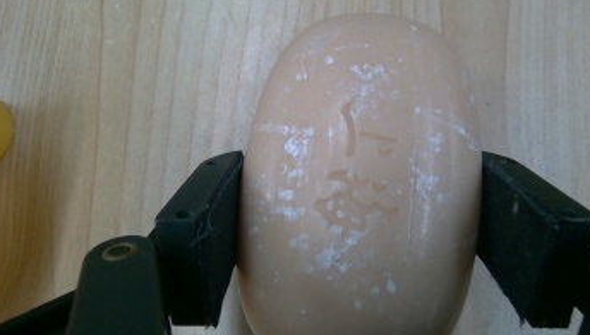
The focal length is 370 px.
The spot at pixel (38, 328) has a depth from the camera of 6.5 centimetres.
The soap at (362, 189) has a depth from the camera of 7.3 centimetres.
The spot at pixel (2, 274) has a depth from the camera of 12.4 centimetres.
The spot at pixel (136, 31) has a depth from the camera of 13.1 centimetres.
The spot at pixel (304, 24) has a depth from the camera of 12.6 centimetres.
The spot at pixel (525, 0) has a depth from the camera of 12.2 centimetres.
Along the camera's viewing axis, the spot at pixel (64, 127) is 12.8 centimetres out.
